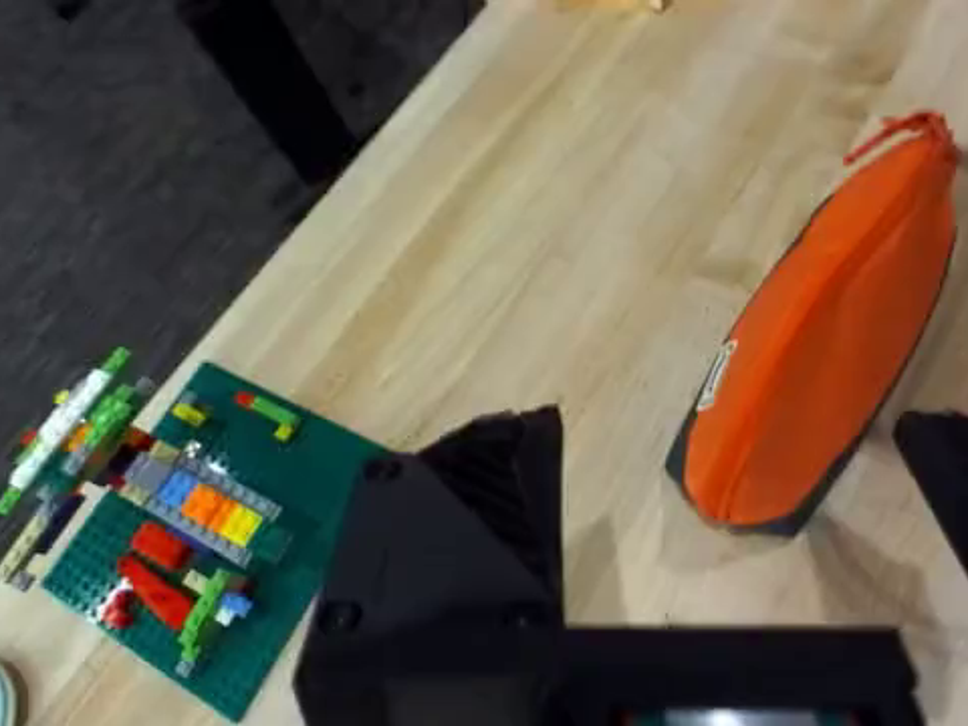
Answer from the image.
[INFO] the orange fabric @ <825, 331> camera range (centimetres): 33.3
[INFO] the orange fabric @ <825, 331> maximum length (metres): 0.223
